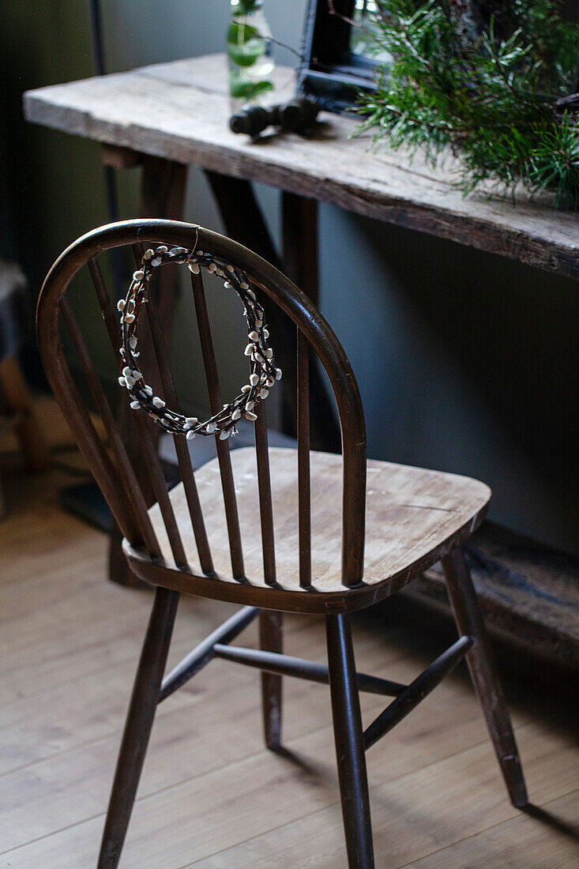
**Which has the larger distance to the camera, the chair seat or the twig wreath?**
the chair seat

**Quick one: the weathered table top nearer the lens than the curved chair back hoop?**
no

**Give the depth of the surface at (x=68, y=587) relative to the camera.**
roughly 2.81 meters

